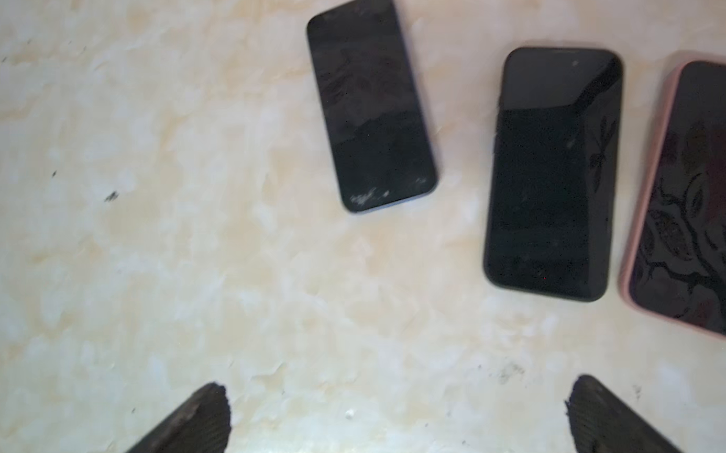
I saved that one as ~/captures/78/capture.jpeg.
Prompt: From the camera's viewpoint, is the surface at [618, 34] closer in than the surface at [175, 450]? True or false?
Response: false

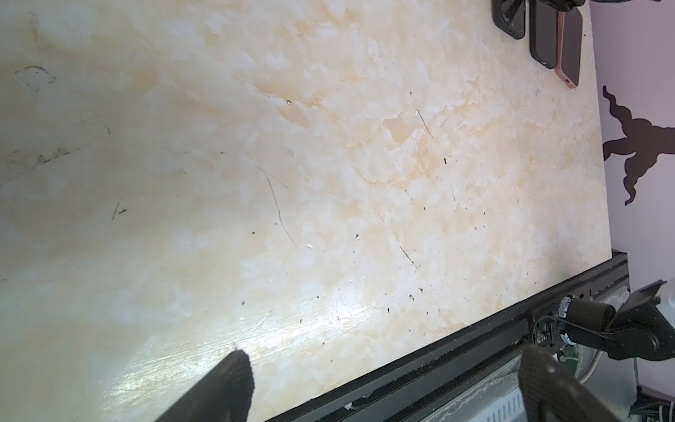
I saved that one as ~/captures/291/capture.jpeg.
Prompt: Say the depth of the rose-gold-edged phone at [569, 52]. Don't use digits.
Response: four hundred eighty-seven millimetres

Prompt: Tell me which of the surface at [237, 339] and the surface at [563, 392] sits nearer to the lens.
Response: the surface at [563, 392]

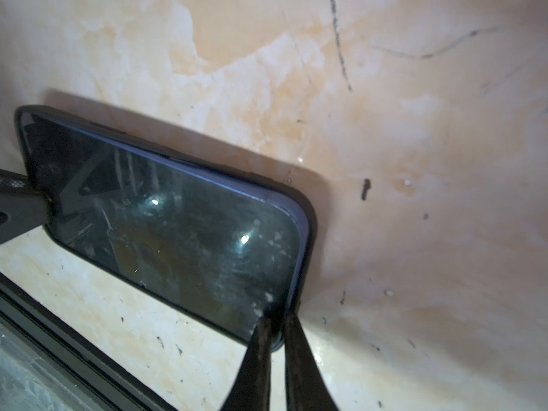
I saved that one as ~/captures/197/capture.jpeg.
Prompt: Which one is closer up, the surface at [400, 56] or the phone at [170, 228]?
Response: the surface at [400, 56]

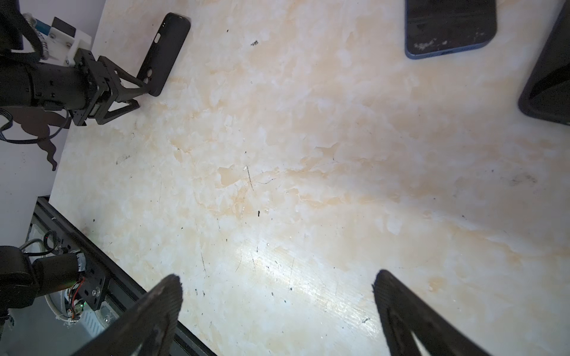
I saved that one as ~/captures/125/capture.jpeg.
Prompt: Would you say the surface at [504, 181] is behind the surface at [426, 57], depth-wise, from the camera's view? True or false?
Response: false

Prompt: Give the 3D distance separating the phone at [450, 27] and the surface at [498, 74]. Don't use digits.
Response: sixty millimetres

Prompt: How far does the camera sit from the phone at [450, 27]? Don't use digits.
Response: one hundred ninety-five millimetres

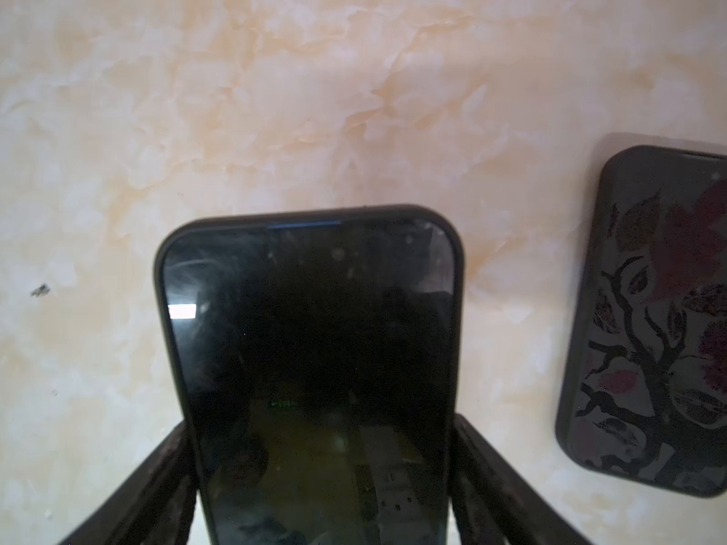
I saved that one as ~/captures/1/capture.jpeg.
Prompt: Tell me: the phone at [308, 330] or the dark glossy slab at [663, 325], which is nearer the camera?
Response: the phone

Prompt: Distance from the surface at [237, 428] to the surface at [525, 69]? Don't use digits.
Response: two hundred nine millimetres

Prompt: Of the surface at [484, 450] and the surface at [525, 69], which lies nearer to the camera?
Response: the surface at [484, 450]

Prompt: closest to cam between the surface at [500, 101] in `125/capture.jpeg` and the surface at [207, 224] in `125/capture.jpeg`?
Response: the surface at [500, 101] in `125/capture.jpeg`

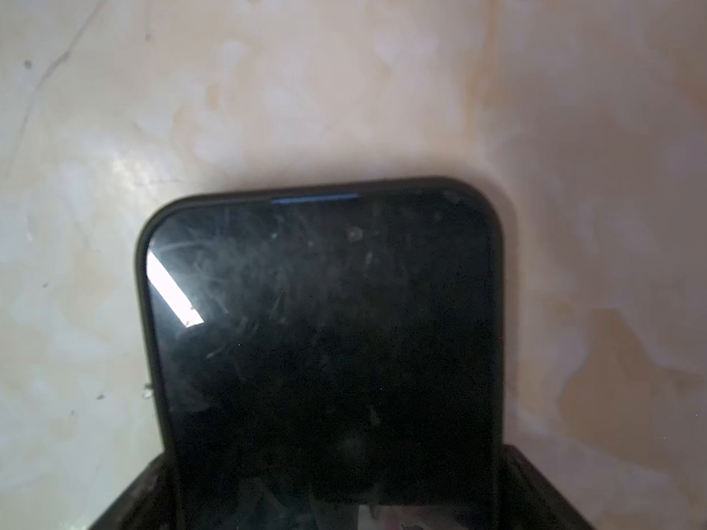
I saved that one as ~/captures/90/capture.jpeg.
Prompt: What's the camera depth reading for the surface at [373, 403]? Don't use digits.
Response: eighty-four millimetres

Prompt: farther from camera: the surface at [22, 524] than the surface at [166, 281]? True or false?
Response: true

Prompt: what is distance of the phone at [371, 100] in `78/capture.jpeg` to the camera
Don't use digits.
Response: two hundred forty-eight millimetres

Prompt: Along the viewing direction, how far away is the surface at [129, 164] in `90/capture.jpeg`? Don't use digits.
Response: eighty-seven millimetres

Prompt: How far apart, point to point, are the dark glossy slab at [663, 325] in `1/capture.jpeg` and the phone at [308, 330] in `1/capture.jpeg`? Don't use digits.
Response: one hundred eighty-two millimetres

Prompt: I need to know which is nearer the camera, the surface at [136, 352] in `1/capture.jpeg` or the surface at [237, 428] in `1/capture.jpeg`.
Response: the surface at [237, 428] in `1/capture.jpeg`

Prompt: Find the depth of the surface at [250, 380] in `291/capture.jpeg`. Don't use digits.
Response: one hundred five millimetres

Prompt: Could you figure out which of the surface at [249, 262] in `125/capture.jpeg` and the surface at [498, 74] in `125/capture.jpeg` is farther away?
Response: the surface at [249, 262] in `125/capture.jpeg`

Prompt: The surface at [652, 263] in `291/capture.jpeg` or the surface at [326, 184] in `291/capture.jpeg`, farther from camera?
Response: the surface at [652, 263] in `291/capture.jpeg`

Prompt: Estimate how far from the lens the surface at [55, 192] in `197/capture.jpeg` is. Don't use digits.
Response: one hundred eighteen millimetres

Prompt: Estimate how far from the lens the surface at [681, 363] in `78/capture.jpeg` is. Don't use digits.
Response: one hundred ninety-seven millimetres

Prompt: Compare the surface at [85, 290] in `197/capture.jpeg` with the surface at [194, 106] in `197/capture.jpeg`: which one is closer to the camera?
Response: the surface at [194, 106] in `197/capture.jpeg`

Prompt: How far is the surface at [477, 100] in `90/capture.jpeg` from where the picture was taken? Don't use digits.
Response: eighty-five millimetres

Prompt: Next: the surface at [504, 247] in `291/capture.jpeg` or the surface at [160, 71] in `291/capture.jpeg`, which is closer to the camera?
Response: the surface at [160, 71] in `291/capture.jpeg`

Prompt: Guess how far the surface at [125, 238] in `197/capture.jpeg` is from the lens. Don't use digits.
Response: one hundred ten millimetres

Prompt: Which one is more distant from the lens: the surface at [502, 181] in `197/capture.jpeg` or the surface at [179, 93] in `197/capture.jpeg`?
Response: the surface at [179, 93] in `197/capture.jpeg`

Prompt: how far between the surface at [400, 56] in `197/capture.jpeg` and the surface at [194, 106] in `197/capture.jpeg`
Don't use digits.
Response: seventy-two millimetres

